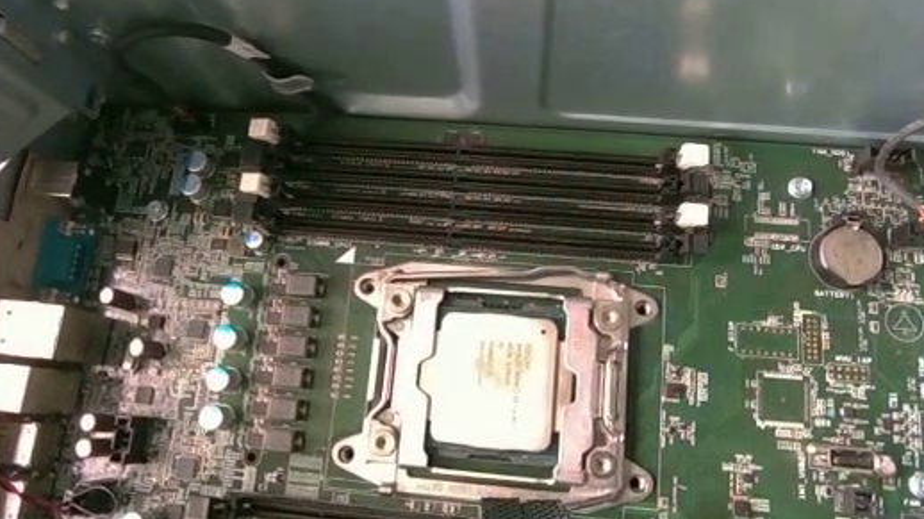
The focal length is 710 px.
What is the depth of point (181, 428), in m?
0.238
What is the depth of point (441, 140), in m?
0.258
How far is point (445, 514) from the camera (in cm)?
22.3
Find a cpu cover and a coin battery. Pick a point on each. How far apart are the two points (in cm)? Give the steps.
Cpu cover: at (404, 391), depth ≈ 22.9 cm
Coin battery: at (846, 254), depth ≈ 23.1 cm
Gap in the image plane ≈ 15.2 cm
Depth gap = 23.1 - 22.9 = 0.2 cm
Distance = √(gap in the image plane² + depth gap²) = √(15.2² + 0.2²) = 15.2 cm
